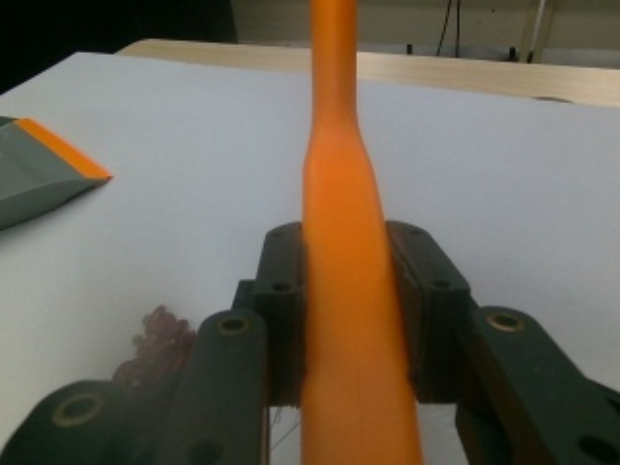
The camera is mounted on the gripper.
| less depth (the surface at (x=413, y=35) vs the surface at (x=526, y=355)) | The surface at (x=526, y=355) |
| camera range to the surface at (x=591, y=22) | 116.8 cm |
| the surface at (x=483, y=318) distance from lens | 7.1 cm |
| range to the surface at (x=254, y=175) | 28.9 cm |
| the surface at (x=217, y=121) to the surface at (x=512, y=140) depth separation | 7.6 cm |
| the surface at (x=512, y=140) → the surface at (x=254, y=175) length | 17.3 cm |
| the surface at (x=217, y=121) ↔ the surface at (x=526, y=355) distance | 33.0 cm |
